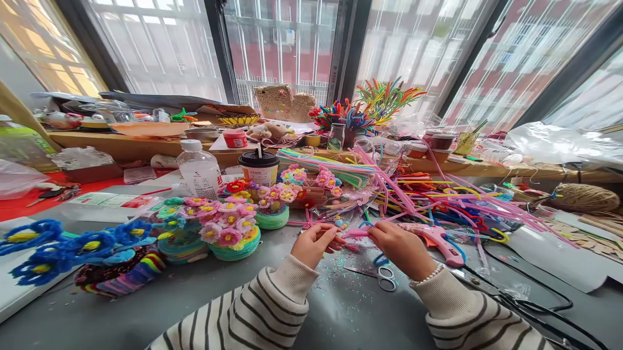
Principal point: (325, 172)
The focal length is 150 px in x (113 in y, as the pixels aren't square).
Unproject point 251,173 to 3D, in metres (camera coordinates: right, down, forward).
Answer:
(-0.166, 0.004, 0.345)

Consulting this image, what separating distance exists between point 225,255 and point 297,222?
0.499 ft

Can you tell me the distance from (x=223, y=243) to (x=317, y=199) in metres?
0.22

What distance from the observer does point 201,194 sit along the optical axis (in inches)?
12.90

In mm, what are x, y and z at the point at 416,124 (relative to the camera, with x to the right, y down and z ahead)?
(426, -299, 716)

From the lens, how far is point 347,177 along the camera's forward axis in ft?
1.37

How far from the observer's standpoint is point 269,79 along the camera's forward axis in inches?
38.81

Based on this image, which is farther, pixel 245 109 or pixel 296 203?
pixel 245 109

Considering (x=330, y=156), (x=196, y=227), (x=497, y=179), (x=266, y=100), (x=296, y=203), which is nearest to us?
(x=196, y=227)

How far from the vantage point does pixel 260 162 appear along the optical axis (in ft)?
1.09

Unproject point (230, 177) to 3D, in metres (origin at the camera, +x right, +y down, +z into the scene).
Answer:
(-0.266, 0.019, 0.433)

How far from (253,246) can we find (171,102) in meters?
1.05

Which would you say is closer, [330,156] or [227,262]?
[227,262]

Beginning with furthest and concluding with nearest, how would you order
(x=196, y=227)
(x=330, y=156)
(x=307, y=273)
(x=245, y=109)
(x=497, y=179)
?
(x=245, y=109), (x=497, y=179), (x=330, y=156), (x=196, y=227), (x=307, y=273)

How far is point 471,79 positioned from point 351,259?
1442 mm

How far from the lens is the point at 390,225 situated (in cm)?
27.0

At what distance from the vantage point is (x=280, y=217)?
0.33 metres

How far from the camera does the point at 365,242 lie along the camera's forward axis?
0.33 metres

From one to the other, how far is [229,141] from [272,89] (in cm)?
76.0

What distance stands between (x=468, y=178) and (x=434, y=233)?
502 millimetres

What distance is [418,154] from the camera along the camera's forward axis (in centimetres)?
56.2

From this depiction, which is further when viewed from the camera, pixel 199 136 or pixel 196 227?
pixel 199 136

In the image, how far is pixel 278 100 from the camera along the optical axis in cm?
99.5
